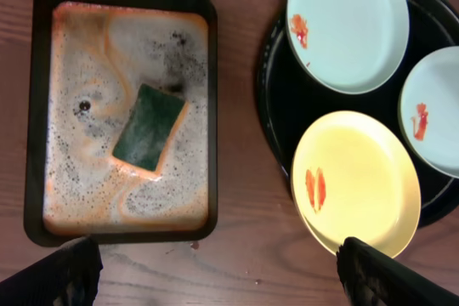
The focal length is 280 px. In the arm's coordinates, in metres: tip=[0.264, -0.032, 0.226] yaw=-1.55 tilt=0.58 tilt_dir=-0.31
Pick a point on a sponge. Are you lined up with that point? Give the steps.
Sponge: at (154, 122)
Going straight down, the gripper lands at: (177, 200)
Gap right in the image ≈ -0.028 m
Gap up in the image ≈ 0.085 m
Image right, in the arm's axes = (cos(yaw), sin(yaw)) = (cos(-1.55), sin(-1.55)) = (0.021, -1.000)
Image up, in the arm's axes = (-sin(yaw), cos(yaw)) = (1.000, 0.021)
Move = gap right * image right + gap up * image up = -0.028 * (0.021, -1.000) + 0.085 * (1.000, 0.021) = (0.084, 0.030) m
Goal = tip + move = (0.264, -0.032) + (0.084, 0.030) = (0.348, -0.002) m
Length of the move = sqrt(0.084^2 + 0.030^2) = 0.089 m
Lined up (within 0.02 m)? 0.089 >= 0.02, so no
